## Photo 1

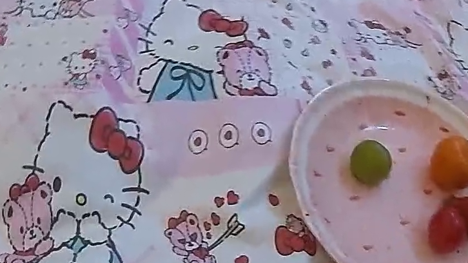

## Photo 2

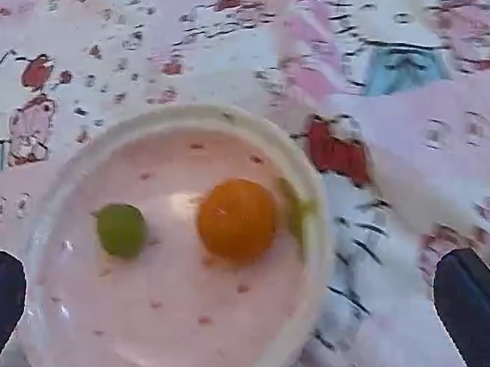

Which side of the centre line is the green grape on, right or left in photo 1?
right
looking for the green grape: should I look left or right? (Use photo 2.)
left
